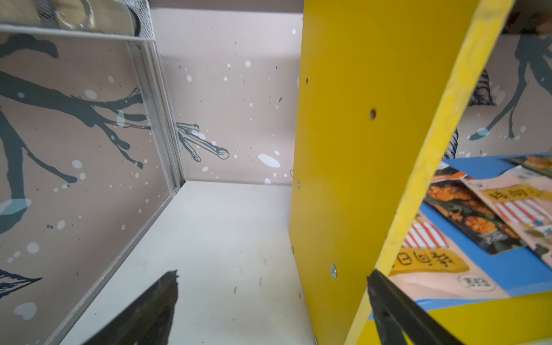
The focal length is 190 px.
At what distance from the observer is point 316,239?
0.708 ft

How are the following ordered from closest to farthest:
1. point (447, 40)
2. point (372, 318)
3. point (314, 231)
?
point (447, 40) → point (314, 231) → point (372, 318)

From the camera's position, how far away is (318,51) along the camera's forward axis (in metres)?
0.18

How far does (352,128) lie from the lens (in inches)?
5.10

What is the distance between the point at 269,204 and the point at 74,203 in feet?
1.14

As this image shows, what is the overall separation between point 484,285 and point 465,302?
0.03 metres

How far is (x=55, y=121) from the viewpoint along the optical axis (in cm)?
28.3

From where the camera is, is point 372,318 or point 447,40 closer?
point 447,40

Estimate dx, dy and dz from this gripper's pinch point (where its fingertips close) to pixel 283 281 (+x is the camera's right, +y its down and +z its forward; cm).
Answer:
(1.7, 11.6, 21.1)

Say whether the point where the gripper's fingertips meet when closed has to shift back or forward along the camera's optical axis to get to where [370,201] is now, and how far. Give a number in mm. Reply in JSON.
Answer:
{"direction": "forward", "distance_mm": 19}

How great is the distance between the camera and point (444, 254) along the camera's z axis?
17.6 centimetres

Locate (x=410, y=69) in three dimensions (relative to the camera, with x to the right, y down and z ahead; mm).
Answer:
(58, -39, 81)

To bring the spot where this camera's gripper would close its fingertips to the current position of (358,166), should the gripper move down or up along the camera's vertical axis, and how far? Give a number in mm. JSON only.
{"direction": "up", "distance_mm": 52}

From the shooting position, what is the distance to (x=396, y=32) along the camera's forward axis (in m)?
0.09

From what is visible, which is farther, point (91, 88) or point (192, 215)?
point (192, 215)

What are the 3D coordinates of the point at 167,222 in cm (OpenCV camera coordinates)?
(-22.1, 10.7, 40.7)

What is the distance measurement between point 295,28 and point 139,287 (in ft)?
1.72

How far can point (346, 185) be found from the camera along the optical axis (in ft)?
0.47

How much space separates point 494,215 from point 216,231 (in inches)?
15.97

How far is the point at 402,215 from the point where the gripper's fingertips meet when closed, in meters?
0.07

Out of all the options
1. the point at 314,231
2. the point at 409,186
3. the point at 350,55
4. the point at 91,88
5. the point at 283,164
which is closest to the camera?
the point at 409,186

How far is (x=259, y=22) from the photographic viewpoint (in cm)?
40.5

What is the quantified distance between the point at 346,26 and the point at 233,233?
0.35 meters

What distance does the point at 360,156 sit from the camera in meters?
0.12

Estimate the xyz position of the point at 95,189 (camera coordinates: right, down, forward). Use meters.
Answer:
(-0.314, 0.036, 0.344)

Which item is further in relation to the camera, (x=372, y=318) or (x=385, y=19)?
(x=372, y=318)

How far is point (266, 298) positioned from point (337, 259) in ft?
0.57
